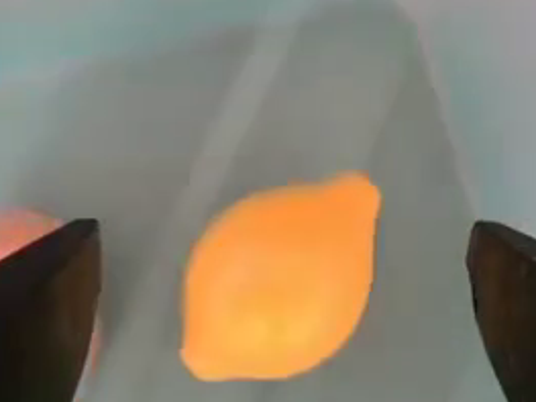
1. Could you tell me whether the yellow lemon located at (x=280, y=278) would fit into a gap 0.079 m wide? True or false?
True.
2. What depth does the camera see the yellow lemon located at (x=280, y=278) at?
5.7 in.
